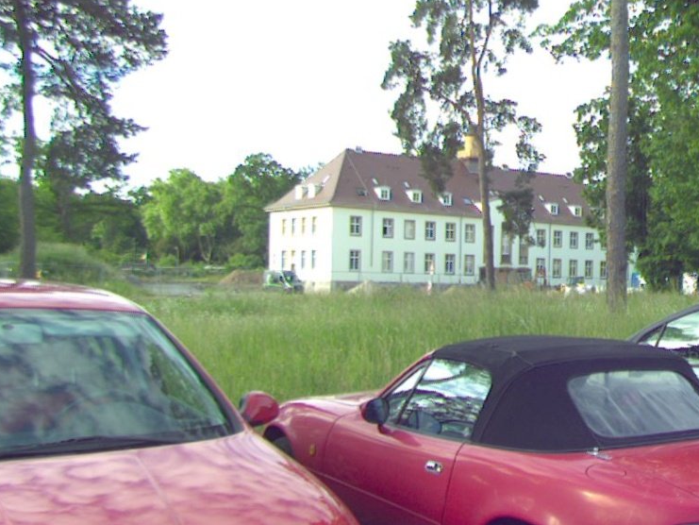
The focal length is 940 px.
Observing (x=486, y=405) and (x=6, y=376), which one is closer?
(x=486, y=405)

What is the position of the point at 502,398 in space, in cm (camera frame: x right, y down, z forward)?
(65, 55, 387)

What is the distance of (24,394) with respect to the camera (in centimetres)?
435

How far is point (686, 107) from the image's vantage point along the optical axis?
40877mm

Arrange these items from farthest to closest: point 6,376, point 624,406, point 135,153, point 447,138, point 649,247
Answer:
point 649,247, point 447,138, point 135,153, point 6,376, point 624,406

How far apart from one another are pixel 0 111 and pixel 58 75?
4.53 meters

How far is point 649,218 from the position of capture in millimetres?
70486

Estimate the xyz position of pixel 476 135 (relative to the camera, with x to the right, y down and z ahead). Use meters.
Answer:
(7.58, -7.17, 54.71)

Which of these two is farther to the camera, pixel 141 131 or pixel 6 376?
pixel 141 131

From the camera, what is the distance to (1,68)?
4181 centimetres

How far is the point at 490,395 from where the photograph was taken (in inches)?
154

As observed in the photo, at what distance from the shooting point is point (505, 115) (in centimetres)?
5679

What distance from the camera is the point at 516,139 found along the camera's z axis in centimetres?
5565

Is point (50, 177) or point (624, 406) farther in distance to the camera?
point (50, 177)

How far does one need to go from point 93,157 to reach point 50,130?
3106mm

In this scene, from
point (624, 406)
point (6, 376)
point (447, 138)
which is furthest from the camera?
point (447, 138)

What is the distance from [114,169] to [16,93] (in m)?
5.96

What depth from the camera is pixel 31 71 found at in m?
41.8

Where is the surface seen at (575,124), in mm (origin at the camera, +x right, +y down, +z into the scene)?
(18357, -10843, 74015)

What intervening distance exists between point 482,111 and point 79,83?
2134cm

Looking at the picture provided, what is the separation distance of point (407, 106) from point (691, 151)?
19166 mm

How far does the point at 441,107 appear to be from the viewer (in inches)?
2171

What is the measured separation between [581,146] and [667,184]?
32.6 metres
